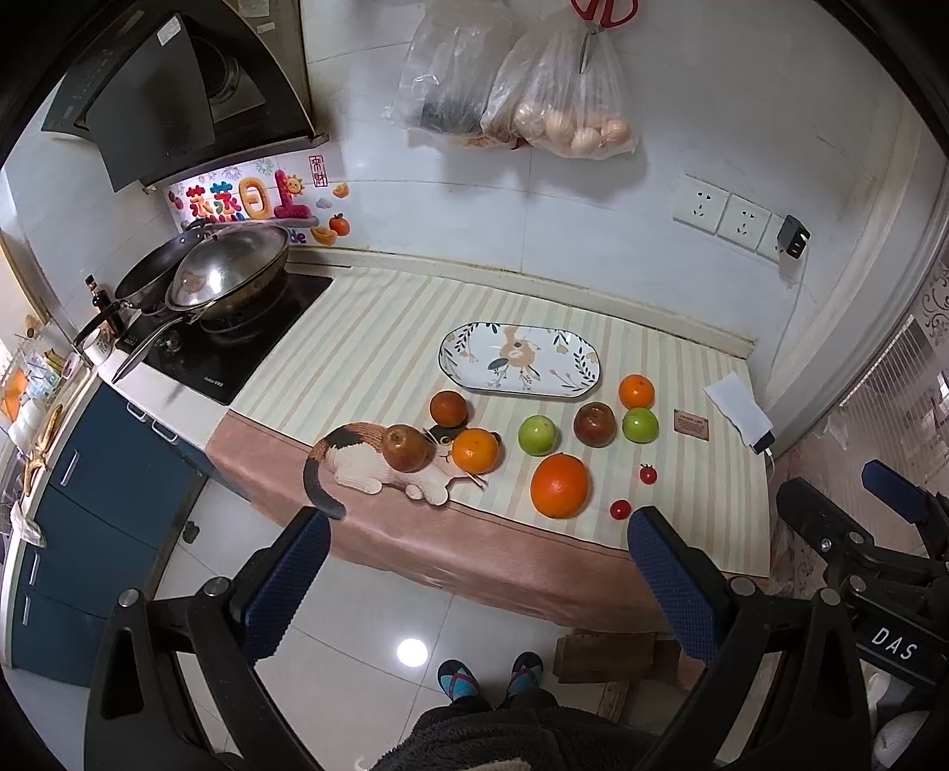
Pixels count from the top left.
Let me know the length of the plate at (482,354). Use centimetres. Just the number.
27.9
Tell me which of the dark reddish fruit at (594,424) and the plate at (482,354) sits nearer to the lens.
dark reddish fruit
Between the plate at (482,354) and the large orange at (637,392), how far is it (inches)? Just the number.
10.8
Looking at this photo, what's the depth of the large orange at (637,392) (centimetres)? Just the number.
55.2
